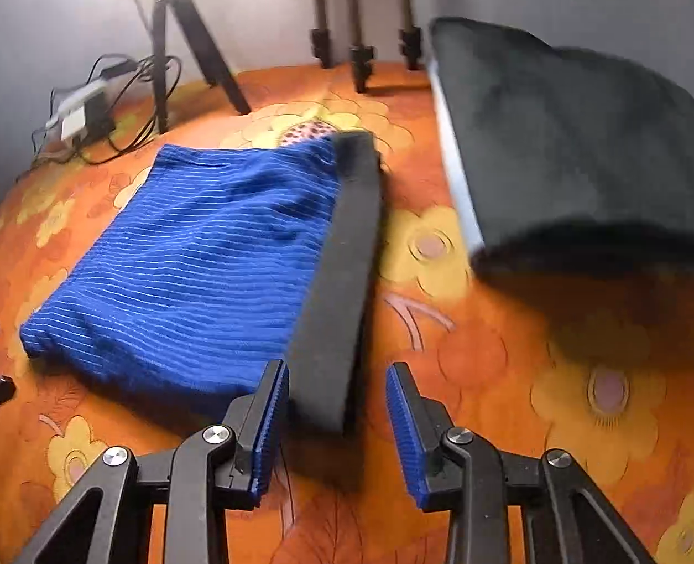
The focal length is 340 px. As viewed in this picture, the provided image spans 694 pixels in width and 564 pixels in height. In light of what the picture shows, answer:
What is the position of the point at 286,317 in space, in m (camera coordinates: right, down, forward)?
(-0.031, 0.018, 0.170)

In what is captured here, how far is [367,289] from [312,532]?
0.123m

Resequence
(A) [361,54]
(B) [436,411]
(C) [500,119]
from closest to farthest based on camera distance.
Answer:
(B) [436,411] < (C) [500,119] < (A) [361,54]

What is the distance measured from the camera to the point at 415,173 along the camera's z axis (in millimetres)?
237

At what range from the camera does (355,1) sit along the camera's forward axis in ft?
0.763

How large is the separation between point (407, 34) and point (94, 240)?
38.3 centimetres

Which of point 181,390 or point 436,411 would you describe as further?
point 181,390

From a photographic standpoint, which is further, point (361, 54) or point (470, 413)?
point (361, 54)

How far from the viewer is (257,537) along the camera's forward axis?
4.84 inches

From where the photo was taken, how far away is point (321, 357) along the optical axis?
5.63 inches

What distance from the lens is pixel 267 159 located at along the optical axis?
8.34 inches

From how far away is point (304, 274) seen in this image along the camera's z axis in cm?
18.2

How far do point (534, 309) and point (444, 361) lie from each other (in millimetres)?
64

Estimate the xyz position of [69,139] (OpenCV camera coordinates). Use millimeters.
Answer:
(-394, -206, 336)

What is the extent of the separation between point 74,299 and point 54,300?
29 mm

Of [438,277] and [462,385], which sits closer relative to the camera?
[462,385]

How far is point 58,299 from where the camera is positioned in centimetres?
17.7

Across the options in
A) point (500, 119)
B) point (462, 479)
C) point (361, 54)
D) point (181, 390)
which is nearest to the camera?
point (462, 479)

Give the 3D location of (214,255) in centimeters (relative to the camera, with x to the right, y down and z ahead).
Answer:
(-7.9, -1.6, 19.4)

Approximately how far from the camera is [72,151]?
35.9 cm

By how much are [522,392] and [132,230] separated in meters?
0.285

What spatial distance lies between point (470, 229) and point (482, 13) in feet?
1.007

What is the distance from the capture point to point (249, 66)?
1.243 ft
